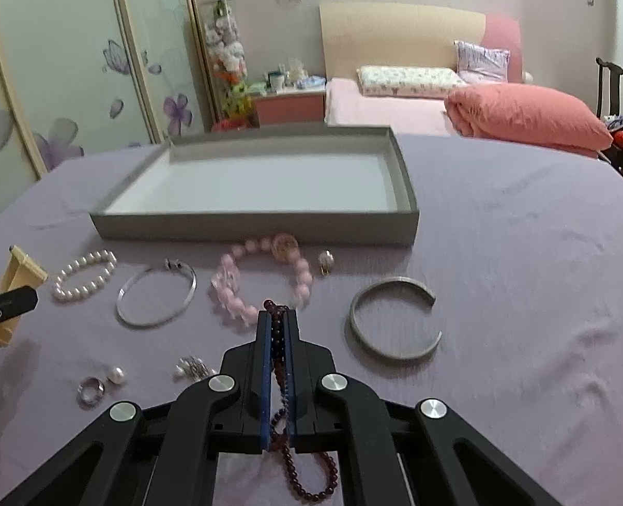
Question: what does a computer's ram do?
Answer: holds data temporarily while it's in use

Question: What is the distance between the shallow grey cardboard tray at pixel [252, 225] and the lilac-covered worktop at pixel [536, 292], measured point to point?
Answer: around 10 inches

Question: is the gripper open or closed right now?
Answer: closed, or very nearly

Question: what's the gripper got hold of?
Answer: a string of dark red beads

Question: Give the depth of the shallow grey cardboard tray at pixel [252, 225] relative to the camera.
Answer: around 10 inches

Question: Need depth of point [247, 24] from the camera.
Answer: around 70 inches

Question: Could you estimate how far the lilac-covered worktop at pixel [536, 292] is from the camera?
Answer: around 8 inches

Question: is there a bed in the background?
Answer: yes, there's a bed at the back of the room.

